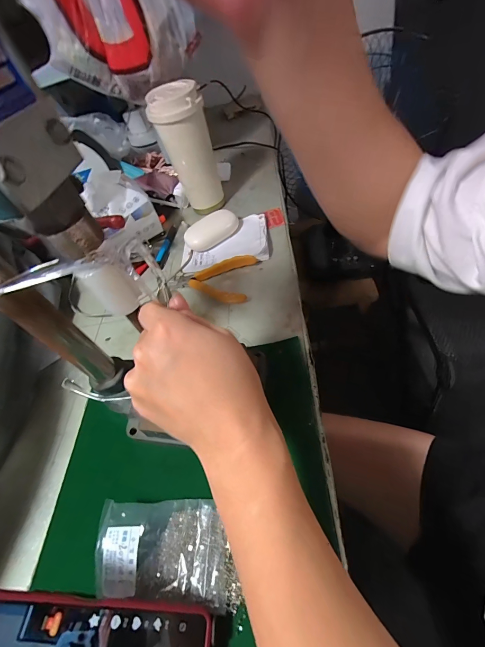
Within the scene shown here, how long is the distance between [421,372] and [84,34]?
1121 millimetres

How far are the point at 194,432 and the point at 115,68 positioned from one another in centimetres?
58.5

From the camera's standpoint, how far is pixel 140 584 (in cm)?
24.5

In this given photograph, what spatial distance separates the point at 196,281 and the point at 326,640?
395mm

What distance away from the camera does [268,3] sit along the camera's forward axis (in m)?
0.137

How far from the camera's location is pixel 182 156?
1.667ft

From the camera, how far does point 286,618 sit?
0.481 ft

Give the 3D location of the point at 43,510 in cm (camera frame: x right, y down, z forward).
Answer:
(-20.6, 19.4, 31.5)

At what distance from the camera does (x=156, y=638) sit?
20.1cm

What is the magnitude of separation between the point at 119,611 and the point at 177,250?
46.6 centimetres

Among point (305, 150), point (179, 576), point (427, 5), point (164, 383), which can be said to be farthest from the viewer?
point (427, 5)

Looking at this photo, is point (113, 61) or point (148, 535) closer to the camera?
point (148, 535)

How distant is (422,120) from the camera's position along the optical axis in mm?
1290

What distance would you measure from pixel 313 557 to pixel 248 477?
0.165 feet

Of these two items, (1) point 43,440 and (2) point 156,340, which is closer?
(2) point 156,340

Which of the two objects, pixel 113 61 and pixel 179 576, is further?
pixel 113 61

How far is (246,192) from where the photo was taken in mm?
597

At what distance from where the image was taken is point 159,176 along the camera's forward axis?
0.620 m

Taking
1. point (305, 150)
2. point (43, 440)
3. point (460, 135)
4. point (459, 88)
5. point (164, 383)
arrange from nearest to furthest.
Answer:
point (164, 383), point (305, 150), point (43, 440), point (459, 88), point (460, 135)

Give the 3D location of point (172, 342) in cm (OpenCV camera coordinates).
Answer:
(-4.2, 1.2, 18.4)

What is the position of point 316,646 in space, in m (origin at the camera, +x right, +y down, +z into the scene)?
(0.034, 0.149, 0.140)

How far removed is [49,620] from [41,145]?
0.268m

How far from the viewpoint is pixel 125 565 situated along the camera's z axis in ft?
0.792
